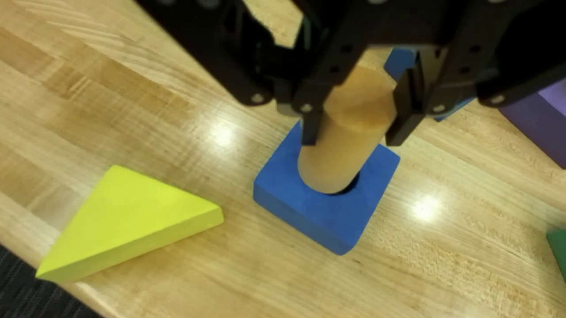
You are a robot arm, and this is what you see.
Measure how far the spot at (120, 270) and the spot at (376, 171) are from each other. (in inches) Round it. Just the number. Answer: 7
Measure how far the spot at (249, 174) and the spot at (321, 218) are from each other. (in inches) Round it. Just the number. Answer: 3
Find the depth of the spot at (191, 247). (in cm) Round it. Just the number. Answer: 22
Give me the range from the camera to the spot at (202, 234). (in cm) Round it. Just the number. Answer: 23
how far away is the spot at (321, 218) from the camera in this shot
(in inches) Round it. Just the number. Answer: 8
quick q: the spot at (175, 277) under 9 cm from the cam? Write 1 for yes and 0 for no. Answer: 0
